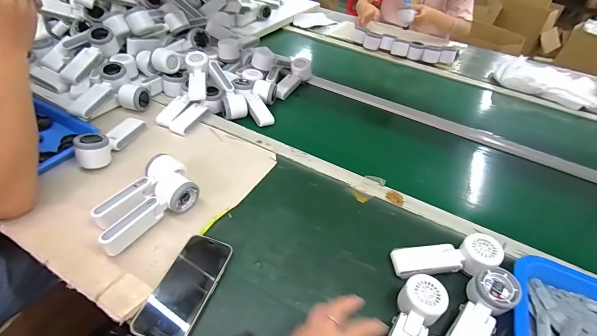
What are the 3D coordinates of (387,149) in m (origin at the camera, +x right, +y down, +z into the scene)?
(0.312, -0.067, 1.104)

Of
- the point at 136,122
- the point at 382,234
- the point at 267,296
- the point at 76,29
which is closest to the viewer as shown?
the point at 267,296

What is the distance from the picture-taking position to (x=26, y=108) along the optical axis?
51.6 centimetres

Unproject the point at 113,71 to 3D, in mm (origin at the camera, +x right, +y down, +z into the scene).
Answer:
(-446, -232, 756)

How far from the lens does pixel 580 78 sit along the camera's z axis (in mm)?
1058

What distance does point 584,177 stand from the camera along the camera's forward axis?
40.09 inches

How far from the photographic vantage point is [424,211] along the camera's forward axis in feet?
2.014

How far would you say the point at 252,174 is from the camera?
0.647 m

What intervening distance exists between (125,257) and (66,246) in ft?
0.327

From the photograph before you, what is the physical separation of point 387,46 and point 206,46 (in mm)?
674

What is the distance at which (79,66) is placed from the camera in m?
0.741

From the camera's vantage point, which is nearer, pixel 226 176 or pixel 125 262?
pixel 125 262

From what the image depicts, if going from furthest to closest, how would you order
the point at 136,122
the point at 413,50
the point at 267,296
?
the point at 413,50, the point at 136,122, the point at 267,296

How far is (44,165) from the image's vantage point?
583 millimetres

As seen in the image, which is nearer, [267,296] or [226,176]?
[267,296]

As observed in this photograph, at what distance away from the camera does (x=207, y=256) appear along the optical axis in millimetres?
494

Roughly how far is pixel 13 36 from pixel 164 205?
0.368 m

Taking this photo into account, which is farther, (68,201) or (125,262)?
(68,201)

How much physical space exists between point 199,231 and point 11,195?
11.84 inches

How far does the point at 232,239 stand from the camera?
0.540 meters

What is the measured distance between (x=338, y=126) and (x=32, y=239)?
79.4cm

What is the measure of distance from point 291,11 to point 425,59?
25.94 inches

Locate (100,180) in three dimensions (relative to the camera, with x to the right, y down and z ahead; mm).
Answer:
(-389, 24, 618)
